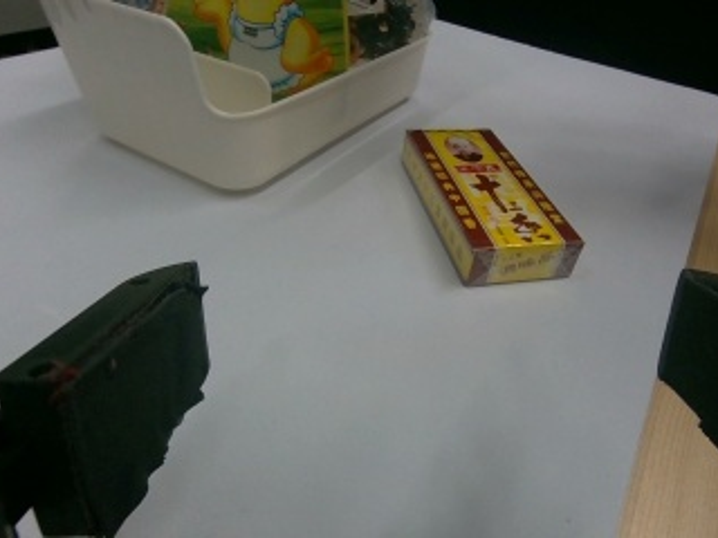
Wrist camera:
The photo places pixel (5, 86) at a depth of 36 cm.
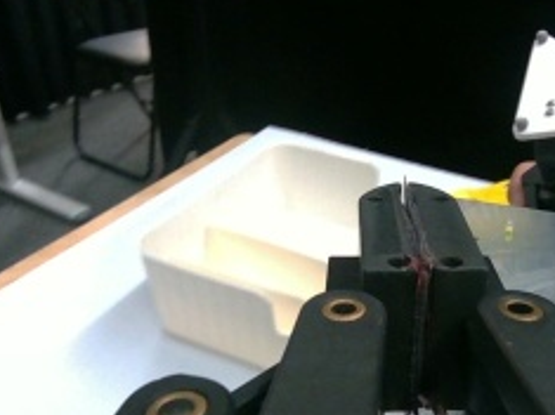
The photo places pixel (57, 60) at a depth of 248 cm.
